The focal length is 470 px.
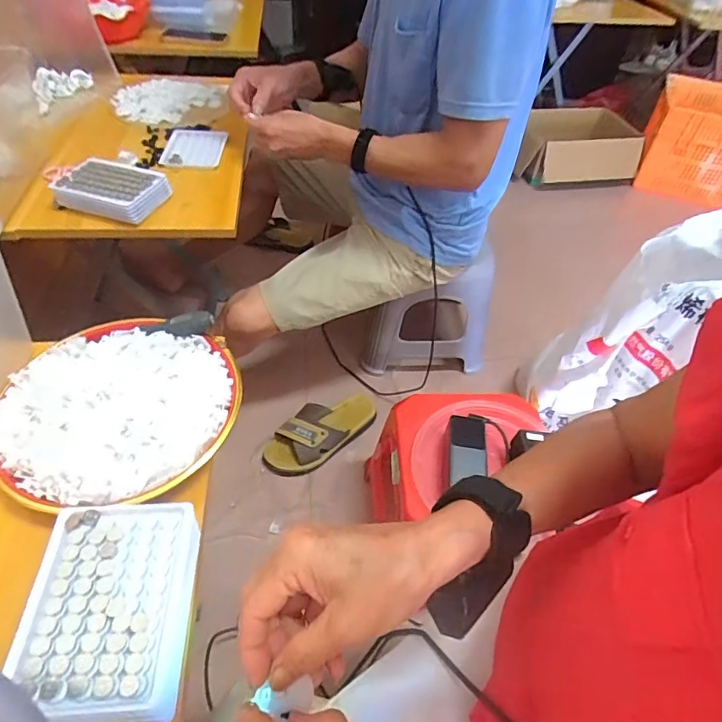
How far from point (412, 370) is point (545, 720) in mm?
922

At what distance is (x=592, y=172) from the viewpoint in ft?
6.228

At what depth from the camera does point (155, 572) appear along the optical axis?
34.0 centimetres

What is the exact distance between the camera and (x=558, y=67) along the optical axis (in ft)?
6.463

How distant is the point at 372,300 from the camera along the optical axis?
883mm

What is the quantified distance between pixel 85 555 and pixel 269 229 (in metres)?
1.327

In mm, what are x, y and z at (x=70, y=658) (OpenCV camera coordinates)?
(-183, 188, 297)

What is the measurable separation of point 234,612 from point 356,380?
550 millimetres

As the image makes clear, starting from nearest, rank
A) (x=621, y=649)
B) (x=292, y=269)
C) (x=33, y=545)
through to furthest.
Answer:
1. (x=621, y=649)
2. (x=33, y=545)
3. (x=292, y=269)

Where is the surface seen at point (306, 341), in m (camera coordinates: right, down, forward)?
(-0.137, -0.048, 1.187)

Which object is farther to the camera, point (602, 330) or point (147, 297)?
point (147, 297)

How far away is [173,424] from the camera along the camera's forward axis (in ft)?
1.453

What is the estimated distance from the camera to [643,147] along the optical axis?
1.836 meters

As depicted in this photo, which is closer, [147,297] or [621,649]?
[621,649]

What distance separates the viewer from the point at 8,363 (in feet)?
1.595

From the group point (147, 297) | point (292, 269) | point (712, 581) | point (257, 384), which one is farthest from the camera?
point (257, 384)

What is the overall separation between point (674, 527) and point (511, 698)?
18.6 cm

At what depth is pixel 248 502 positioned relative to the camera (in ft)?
3.081

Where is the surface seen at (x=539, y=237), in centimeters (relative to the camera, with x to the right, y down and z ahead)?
(67.4, -46.6, 178.4)

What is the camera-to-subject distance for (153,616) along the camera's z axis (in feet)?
1.048

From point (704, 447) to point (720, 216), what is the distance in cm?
66.3

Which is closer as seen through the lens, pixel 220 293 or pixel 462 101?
pixel 462 101

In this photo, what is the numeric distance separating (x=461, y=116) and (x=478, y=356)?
0.637m
